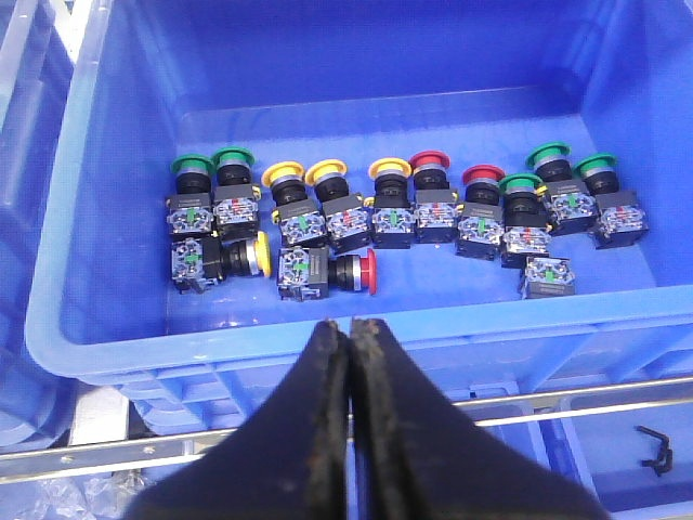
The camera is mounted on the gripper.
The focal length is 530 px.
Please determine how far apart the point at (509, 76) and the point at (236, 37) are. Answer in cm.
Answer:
27.0 centimetres
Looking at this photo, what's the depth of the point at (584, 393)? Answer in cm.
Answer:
37.3 centimetres
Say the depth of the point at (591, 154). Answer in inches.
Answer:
19.8 inches
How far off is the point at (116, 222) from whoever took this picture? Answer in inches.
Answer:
13.2 inches
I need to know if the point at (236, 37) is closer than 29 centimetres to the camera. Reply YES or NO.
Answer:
NO
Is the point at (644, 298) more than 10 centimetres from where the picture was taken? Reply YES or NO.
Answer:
YES
